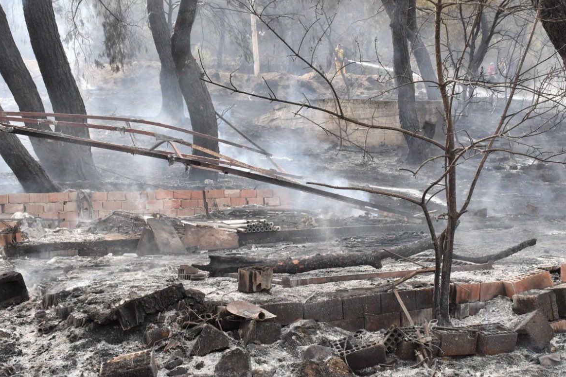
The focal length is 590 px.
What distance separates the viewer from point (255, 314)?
3740 mm

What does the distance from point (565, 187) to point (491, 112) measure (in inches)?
314

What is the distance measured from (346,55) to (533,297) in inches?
1165

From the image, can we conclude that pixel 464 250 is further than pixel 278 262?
Yes

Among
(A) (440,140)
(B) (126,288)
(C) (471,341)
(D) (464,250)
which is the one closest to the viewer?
(C) (471,341)

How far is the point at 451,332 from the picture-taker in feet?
11.8

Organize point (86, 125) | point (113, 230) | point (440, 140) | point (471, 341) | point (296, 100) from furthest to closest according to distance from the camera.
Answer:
point (296, 100) → point (440, 140) → point (113, 230) → point (86, 125) → point (471, 341)

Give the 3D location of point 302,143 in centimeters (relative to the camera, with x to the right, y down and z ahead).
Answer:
(55, -127, 1639)

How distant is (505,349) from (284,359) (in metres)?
1.39

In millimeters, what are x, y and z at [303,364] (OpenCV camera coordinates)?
(121, 1004, 3401)

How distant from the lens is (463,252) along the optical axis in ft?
21.7

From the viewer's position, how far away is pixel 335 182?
40.5ft

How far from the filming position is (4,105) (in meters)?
22.2

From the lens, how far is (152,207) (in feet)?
30.5

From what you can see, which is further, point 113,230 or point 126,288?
point 113,230

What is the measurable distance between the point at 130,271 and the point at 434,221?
508cm

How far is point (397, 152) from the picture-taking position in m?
15.9

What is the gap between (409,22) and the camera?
1252 cm

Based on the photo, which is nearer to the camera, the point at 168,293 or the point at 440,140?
the point at 168,293

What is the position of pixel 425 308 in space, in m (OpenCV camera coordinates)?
(1.03, 0.87, 4.23)

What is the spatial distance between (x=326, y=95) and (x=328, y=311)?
1995 centimetres

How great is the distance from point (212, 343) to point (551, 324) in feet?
7.48

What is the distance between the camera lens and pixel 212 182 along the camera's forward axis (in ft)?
37.4
